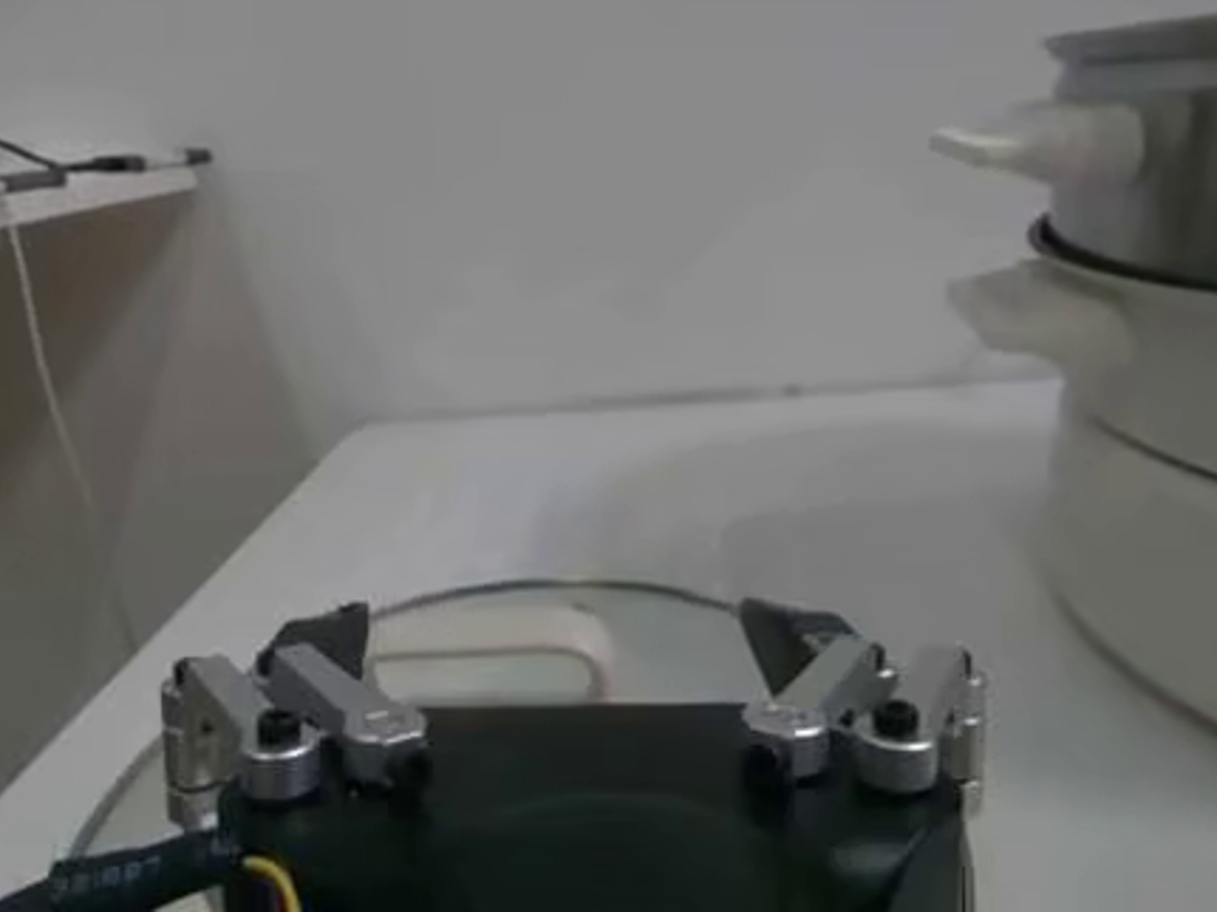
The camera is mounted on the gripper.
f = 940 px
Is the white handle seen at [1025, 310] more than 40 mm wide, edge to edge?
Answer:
no
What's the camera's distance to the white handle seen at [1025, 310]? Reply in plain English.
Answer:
Somewhere near 312 mm.
